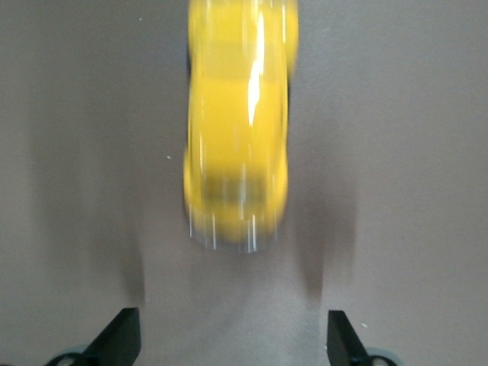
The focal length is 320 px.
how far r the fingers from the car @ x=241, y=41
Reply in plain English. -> The Euclidean distance from the gripper fingertips to the car @ x=241, y=41 is 0.127 m.
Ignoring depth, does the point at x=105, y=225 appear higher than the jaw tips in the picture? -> Yes.
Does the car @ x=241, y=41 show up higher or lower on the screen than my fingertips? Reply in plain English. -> In the camera image, the car @ x=241, y=41 appears higher than the fingertips.
